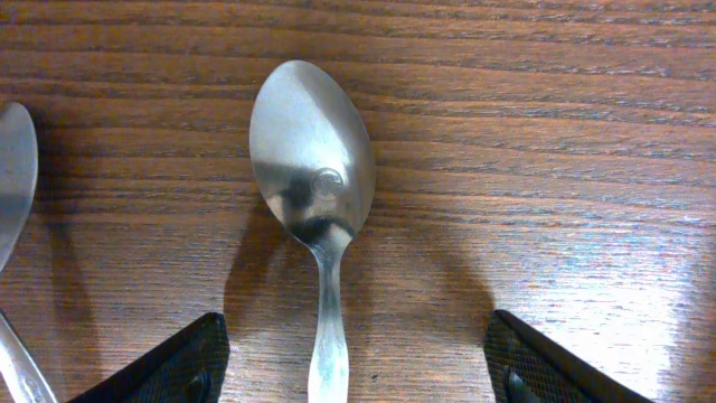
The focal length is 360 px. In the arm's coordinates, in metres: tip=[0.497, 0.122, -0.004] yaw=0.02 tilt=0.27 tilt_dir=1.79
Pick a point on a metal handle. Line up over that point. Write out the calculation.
Metal handle: pixel (24, 382)
Where the gripper would land: (357, 324)
Offset right in the picture ≈ -0.085 m
Offset up in the picture ≈ -0.013 m
Picture right, in the arm's axes = (cos(yaw), sin(yaw)) = (cos(0.02), sin(0.02)) = (1.000, 0.020)
Picture up, in the arm's axes = (-sin(yaw), cos(yaw)) = (-0.020, 1.000)
Move = offset right · picture right + offset up · picture up = -0.085 · (1.000, 0.020) + (-0.013) · (-0.020, 1.000) = (-0.085, -0.015) m
Target = tip + move = (0.497, 0.122) + (-0.085, -0.015) = (0.412, 0.107) m
Distance to move = √((-0.085)² + (-0.015)²) = 0.086 m
Already lined up (within 0.02 m)? 0.086 ≥ 0.02, so no
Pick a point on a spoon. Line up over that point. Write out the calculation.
Spoon: pixel (309, 141)
Where the gripper would land: (357, 324)
Offset right in the picture ≈ -0.011 m
Offset up in the picture ≈ 0.048 m
Picture right, in the arm's axes = (cos(yaw), sin(yaw)) = (cos(0.02), sin(0.02)) = (1.000, 0.020)
Picture up, in the arm's axes = (-sin(yaw), cos(yaw)) = (-0.020, 1.000)
Move = offset right · picture right + offset up · picture up = -0.011 · (1.000, 0.020) + 0.048 · (-0.020, 1.000) = (-0.012, 0.048) m
Target = tip + move = (0.497, 0.122) + (-0.012, 0.048) = (0.485, 0.170) m
Distance to move = √((-0.012)² + 0.048²) = 0.049 m
Already lined up (within 0.02 m)? 0.049 ≥ 0.02, so no
